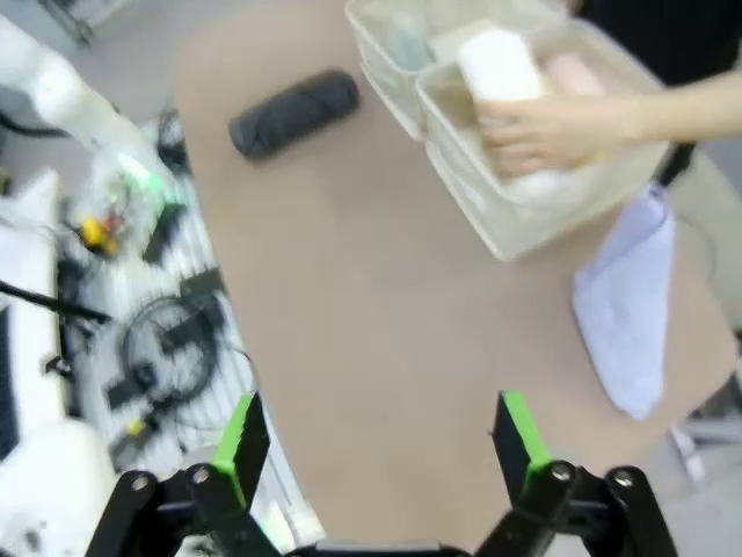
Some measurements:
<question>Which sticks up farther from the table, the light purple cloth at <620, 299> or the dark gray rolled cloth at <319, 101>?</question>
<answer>light purple cloth</answer>
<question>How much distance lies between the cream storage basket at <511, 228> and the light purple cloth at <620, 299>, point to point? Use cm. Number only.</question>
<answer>13.9</answer>
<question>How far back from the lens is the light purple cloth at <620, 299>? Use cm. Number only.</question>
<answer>37.6</answer>
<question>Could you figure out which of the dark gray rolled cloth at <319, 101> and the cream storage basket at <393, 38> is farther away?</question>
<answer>dark gray rolled cloth</answer>
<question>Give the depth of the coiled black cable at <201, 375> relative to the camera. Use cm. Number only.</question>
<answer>70.9</answer>
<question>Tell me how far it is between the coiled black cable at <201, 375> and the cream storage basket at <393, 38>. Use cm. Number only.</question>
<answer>62.7</answer>
